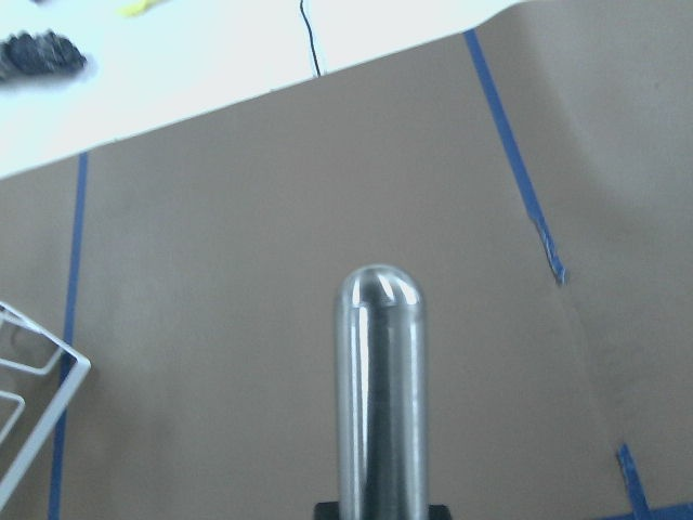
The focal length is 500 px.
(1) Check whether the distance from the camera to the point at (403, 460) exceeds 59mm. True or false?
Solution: True.
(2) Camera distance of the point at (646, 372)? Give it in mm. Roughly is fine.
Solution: 340
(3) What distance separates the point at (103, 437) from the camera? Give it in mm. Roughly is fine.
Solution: 442
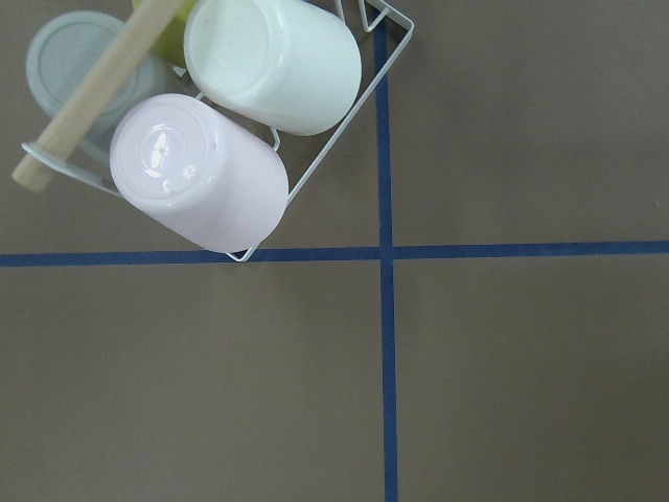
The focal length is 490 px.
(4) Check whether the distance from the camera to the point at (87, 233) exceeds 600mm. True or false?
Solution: False.
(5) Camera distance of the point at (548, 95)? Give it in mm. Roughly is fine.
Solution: 378
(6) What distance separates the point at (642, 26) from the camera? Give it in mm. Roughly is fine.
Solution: 378
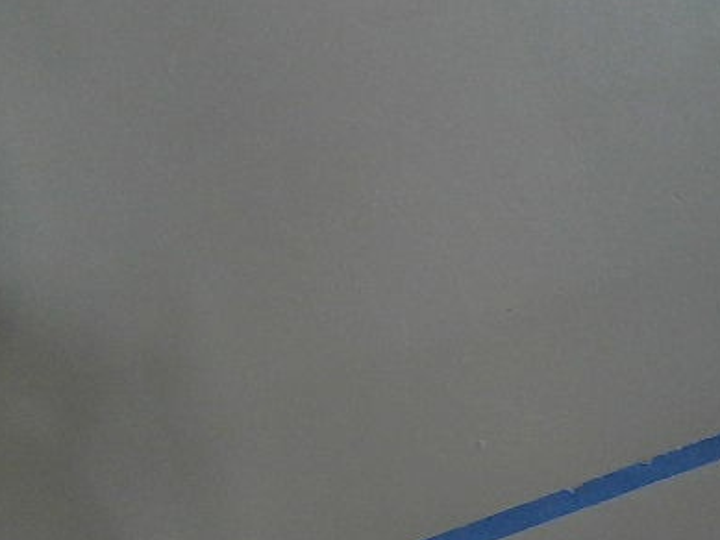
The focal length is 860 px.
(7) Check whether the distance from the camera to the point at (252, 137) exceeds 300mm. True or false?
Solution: True.
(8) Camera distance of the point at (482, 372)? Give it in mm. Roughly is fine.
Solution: 354
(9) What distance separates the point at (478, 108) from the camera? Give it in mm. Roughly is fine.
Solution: 382
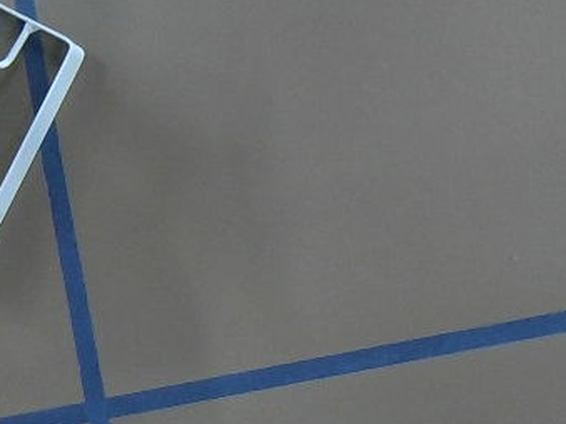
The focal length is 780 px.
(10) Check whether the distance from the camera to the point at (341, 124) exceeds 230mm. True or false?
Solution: True.
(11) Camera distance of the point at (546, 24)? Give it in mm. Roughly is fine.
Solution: 357
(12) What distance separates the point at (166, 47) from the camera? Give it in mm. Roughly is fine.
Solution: 384
